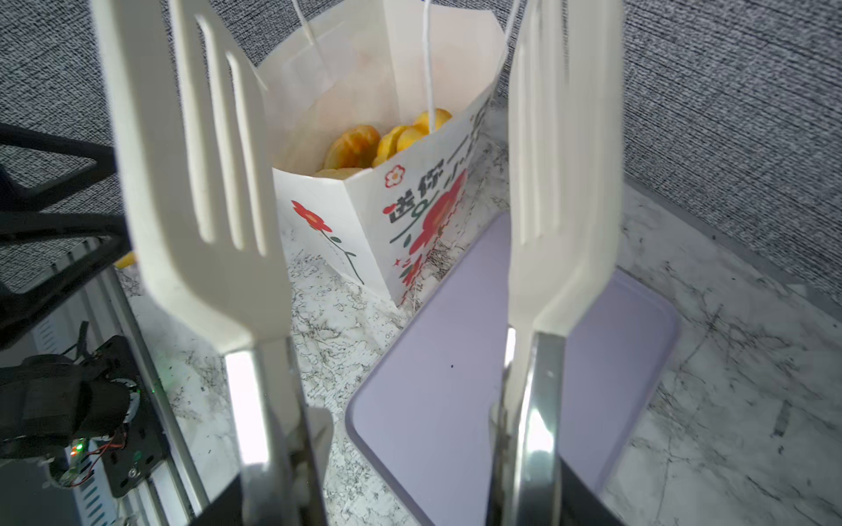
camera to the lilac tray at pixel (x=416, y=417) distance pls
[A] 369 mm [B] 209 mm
[A] 369 mm
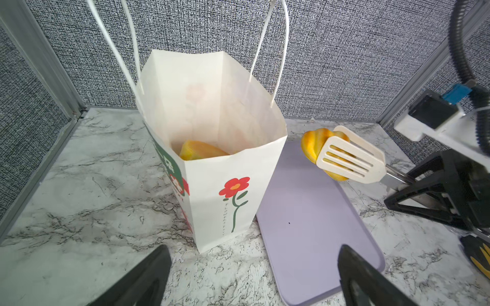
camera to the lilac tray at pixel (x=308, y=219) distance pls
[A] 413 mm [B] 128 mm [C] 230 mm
[A] 413 mm
